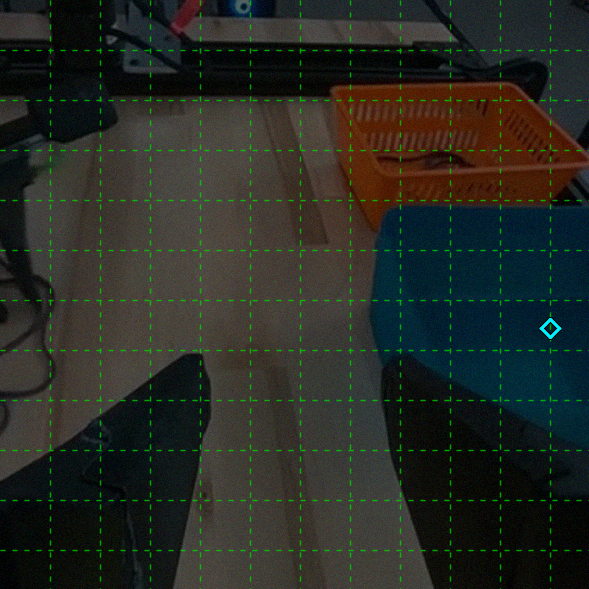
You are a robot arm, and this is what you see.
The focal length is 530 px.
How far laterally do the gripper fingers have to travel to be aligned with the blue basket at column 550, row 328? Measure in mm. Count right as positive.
167
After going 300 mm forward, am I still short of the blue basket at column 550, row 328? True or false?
false
